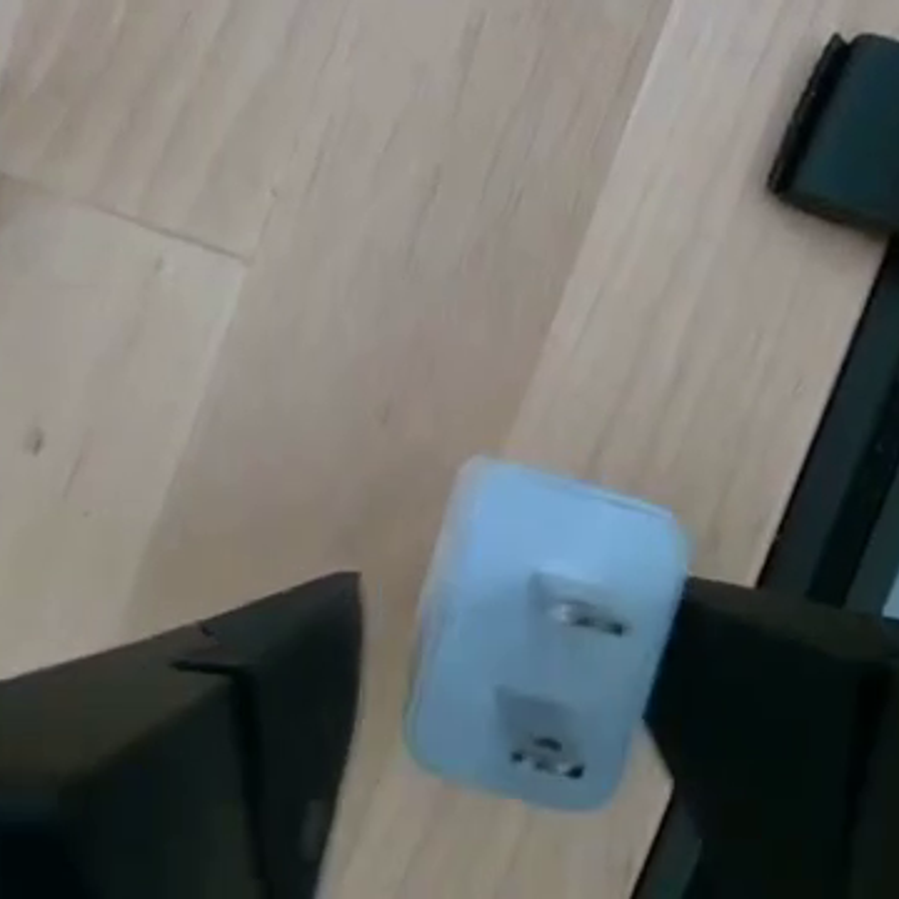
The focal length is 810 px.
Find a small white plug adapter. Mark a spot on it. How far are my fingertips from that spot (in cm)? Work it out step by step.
Where the fingertips would meet: pixel (484, 599), depth ≈ 11.0 cm
Small white plug adapter: pixel (560, 565), depth ≈ 8.2 cm
Forward = object depth - fingertip depth = 8.2 - 11.0 = -2.8 cm
Right of the fingertips ≈ 0.5 cm
Down from the fingertips ≈ -0.8 cm
Straight-line distance = sqrt(forward^2 + right^2 + down^2) = sqrt((-2.8)^2 + 0.5^2 + (-0.8)^2) = 3.0 cm
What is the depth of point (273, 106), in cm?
12.5
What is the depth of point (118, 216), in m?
0.126
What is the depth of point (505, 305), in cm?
12.6
